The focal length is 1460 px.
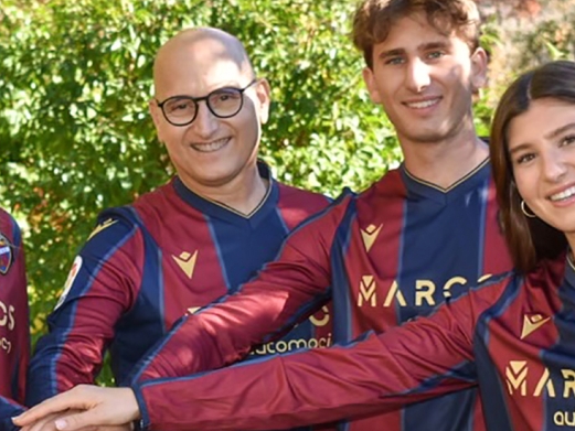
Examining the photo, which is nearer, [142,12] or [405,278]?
[405,278]

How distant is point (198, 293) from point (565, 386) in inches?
45.1

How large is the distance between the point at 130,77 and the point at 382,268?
373 centimetres

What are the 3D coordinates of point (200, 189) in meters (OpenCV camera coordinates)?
(-0.24, -0.07, 3.94)

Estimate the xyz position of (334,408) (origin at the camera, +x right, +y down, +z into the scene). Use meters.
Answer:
(0.11, 0.45, 3.40)

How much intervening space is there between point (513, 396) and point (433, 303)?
0.47m

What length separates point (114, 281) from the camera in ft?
12.4

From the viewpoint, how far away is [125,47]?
698 cm

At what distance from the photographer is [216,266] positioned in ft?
12.6

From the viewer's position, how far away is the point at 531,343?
10.2 ft

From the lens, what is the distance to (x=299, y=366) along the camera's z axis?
346 centimetres

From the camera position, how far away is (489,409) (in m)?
3.22

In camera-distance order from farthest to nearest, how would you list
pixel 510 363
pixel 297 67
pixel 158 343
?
pixel 297 67
pixel 158 343
pixel 510 363

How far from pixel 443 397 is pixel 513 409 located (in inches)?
14.4

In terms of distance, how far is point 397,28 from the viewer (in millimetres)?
3790

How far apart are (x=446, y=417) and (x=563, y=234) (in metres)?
0.54

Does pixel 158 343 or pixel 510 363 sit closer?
pixel 510 363

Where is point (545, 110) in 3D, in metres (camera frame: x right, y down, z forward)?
(0.54, -0.22, 3.14)

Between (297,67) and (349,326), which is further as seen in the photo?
(297,67)

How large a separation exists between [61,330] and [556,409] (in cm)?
137

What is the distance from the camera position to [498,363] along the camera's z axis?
3177 millimetres

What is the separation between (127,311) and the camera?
381cm

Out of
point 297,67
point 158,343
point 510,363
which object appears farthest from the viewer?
point 297,67
